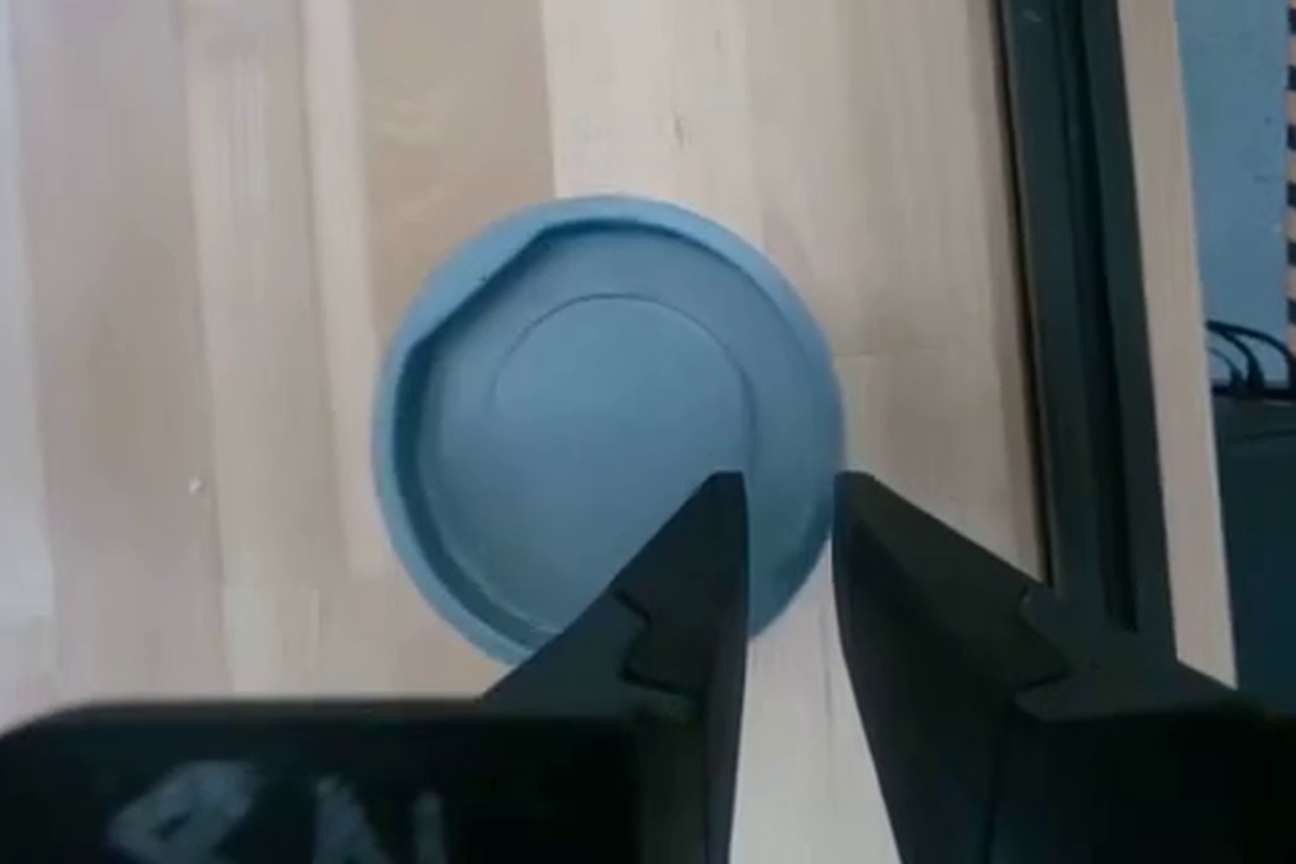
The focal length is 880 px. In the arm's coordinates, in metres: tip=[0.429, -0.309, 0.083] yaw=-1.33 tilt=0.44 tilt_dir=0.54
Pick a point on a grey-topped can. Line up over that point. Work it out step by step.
Grey-topped can: at (608, 419)
Spot straight below the gripper: (788, 511)
Offset right in the picture ≈ -0.025 m
Offset up in the picture ≈ 0.012 m
Picture right, in the arm's axes = (cos(yaw), sin(yaw)) = (cos(-1.33), sin(-1.33)) = (0.238, -0.971)
Picture up, in the arm's axes = (-sin(yaw), cos(yaw)) = (0.971, 0.238)
Move = offset right × picture right + offset up × picture up = -0.025 × (0.238, -0.971) + 0.012 × (0.971, 0.238) = (0.006, 0.027) m
Goal = tip + move = (0.429, -0.309) + (0.006, 0.027) = (0.435, -0.282) m
Length of the move = √(0.006² + 0.027²) = 0.028 m
Lined up before the move (within 0.02 m)? 0.028 ≥ 0.02, so no
